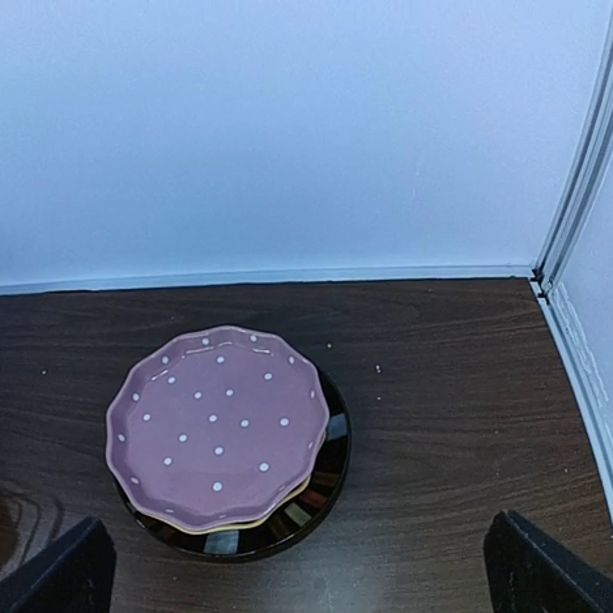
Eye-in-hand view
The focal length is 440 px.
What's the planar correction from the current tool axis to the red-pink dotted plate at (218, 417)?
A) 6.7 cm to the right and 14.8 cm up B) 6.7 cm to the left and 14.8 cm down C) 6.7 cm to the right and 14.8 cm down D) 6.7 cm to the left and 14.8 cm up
B
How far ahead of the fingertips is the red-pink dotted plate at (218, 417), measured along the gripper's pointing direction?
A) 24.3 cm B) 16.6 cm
A
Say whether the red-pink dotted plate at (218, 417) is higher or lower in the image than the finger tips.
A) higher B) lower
A
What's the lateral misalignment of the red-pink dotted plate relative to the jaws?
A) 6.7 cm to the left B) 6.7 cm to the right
A
